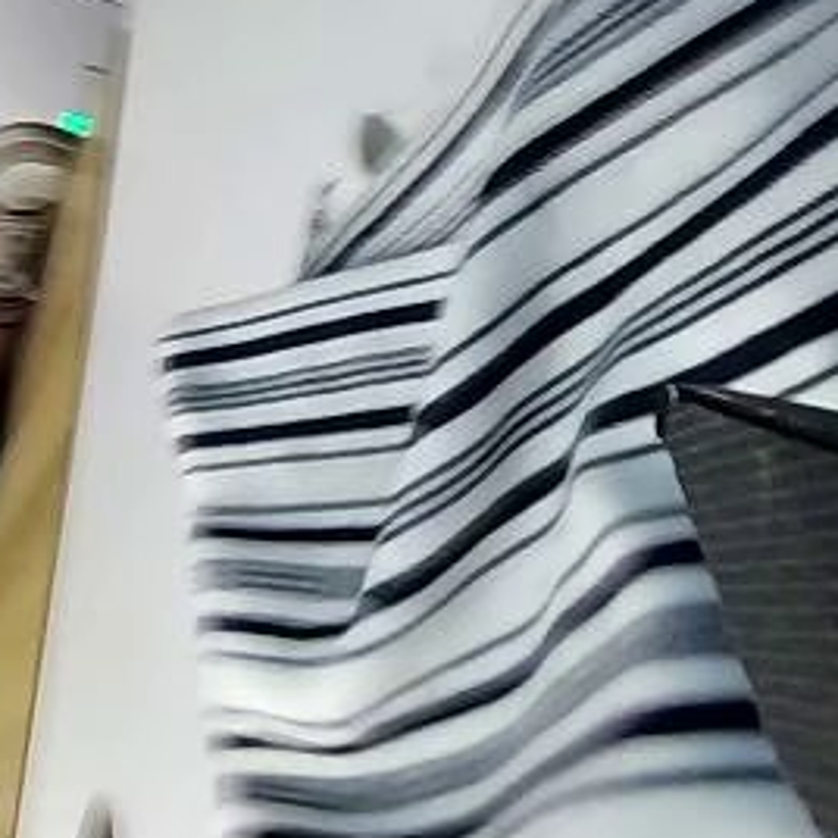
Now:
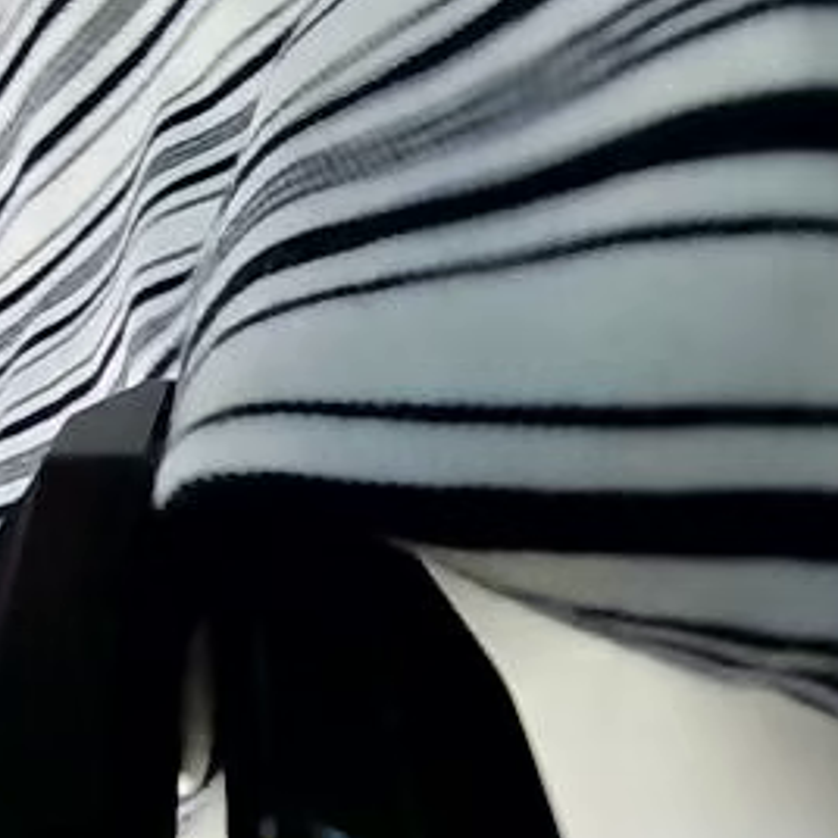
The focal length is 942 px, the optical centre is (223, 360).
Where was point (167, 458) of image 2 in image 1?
moved
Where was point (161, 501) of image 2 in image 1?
moved
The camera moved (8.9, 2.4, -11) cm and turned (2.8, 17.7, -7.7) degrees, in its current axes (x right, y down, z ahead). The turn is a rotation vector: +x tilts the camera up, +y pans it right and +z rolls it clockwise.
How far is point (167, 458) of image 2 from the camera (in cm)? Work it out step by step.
Same point in image 1: it moved, so can't triangulate
Estimated depth ≈ 7.5 cm
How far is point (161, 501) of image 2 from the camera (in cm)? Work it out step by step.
Same point in image 1: it moved, so can't triangulate
Estimated depth ≈ 7.1 cm
